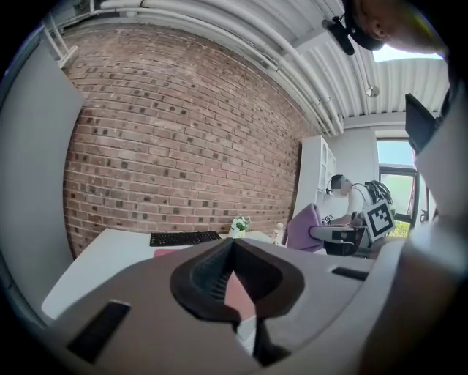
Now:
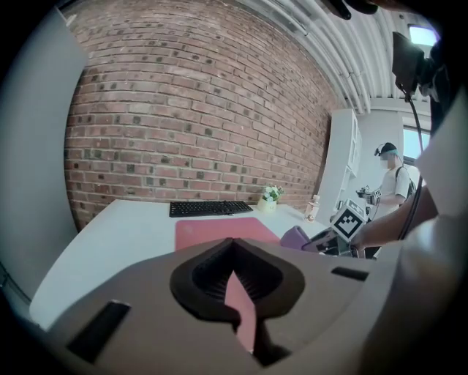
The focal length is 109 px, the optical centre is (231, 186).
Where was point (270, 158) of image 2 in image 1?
[240, 192]
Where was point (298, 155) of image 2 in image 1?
[268, 186]
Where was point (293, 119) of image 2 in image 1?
[261, 155]
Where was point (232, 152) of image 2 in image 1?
[203, 190]
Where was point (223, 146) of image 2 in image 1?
[195, 186]
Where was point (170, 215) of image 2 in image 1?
[150, 245]
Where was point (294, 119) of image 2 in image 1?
[262, 154]
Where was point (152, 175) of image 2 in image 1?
[136, 210]
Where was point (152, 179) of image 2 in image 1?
[136, 214]
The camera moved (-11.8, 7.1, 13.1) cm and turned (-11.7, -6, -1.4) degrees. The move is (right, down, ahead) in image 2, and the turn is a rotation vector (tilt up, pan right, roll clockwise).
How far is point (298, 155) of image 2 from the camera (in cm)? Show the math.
Same point in image 1: (268, 186)
Lens distortion: too large to triangulate
Estimated depth ≈ 87.2 cm
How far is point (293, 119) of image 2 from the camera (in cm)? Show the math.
Same point in image 1: (261, 155)
Lens distortion: too large to triangulate
Estimated depth ≈ 74.0 cm
